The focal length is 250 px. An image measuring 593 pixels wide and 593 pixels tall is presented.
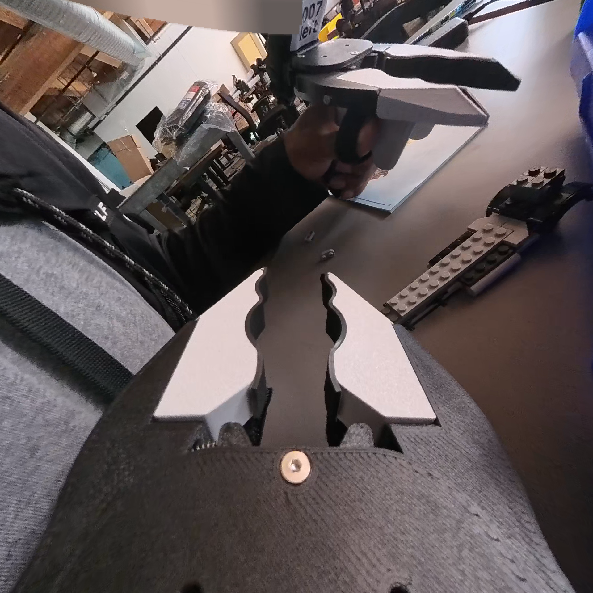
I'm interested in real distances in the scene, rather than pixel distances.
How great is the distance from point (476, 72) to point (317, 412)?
0.264 meters

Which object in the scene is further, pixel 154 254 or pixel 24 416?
pixel 154 254

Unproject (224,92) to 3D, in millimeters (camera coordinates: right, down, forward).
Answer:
(-878, -2490, 3042)

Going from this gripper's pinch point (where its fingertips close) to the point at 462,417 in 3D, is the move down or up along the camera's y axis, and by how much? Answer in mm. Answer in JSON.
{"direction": "down", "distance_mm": 46}

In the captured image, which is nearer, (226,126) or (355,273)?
(355,273)

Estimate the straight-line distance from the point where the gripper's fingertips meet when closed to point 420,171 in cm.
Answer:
19.4

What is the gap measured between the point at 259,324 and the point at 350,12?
198.9 cm

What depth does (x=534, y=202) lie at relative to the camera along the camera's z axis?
14.0cm

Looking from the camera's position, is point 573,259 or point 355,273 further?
point 355,273

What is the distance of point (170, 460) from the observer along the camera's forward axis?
0.054 meters

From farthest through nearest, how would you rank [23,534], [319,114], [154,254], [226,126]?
[226,126] > [154,254] > [319,114] > [23,534]

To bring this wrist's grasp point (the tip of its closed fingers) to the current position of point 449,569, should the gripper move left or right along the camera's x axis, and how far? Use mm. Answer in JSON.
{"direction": "right", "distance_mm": 25}

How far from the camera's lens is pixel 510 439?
0.109 meters

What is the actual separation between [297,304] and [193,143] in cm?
173.3

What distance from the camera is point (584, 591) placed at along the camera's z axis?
8.0cm

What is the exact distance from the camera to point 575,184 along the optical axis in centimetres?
13.7

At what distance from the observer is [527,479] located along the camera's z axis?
0.327 feet

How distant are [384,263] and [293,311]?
9.3cm

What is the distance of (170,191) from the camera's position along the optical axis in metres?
2.385

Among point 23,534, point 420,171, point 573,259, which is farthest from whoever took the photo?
point 420,171

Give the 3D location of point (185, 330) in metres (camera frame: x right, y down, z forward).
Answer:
(-0.040, 0.012, 0.089)

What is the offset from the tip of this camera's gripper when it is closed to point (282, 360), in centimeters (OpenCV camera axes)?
(-1.0, 6.9, 5.8)

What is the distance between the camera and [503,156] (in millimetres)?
203

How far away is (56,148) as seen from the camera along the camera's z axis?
247mm

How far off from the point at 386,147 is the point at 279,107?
3.639 m

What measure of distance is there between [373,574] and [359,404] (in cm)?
3.2

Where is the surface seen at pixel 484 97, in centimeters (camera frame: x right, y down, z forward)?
(19.9, -21.1, 26.4)
